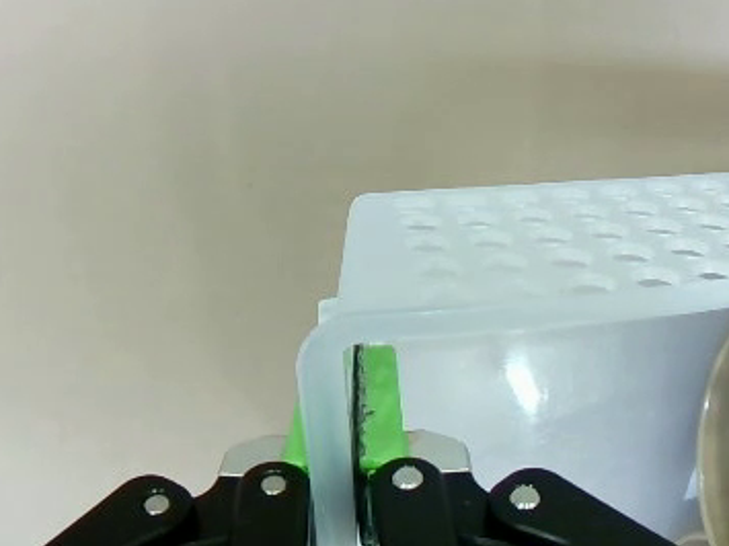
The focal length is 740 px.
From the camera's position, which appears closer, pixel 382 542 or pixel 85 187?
pixel 382 542

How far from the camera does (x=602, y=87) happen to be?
0.683 ft

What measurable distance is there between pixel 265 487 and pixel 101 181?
0.174 m

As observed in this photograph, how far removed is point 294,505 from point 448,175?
0.472ft

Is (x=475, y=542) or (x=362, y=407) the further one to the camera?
(x=362, y=407)

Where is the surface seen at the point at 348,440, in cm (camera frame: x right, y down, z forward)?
(-0.2, 2.7, 11.8)

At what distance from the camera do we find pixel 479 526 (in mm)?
104

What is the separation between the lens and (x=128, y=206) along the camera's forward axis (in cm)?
25.2

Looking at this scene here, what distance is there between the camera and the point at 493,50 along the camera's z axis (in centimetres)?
20.9

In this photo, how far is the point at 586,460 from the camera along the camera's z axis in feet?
0.776

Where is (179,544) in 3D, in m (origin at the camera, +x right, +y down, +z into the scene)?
(-0.026, 0.039, 0.100)

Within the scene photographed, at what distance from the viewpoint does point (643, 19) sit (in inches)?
7.77

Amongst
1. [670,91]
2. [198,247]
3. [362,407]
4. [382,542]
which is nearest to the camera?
[382,542]

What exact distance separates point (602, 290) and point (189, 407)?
0.212 metres

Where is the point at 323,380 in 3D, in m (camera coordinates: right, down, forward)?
(-0.006, 0.017, 0.115)

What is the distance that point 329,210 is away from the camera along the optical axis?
240mm

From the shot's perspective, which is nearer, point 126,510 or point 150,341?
point 126,510

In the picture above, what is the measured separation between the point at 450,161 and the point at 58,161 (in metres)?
0.138

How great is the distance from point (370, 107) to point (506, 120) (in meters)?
0.041

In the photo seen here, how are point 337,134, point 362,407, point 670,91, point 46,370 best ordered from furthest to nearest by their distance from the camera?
1. point 46,370
2. point 337,134
3. point 670,91
4. point 362,407

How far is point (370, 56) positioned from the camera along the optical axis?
0.708 ft

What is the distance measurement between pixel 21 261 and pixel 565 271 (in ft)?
0.743

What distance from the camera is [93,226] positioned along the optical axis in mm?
259
